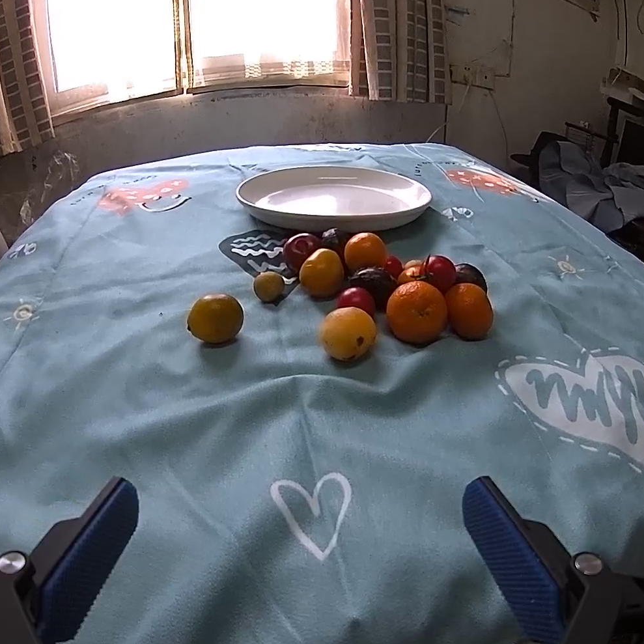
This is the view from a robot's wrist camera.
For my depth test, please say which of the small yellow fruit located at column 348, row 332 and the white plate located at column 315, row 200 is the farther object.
white plate

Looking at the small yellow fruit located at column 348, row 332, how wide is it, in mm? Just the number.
37

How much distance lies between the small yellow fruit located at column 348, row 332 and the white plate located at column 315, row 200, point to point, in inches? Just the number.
12.7

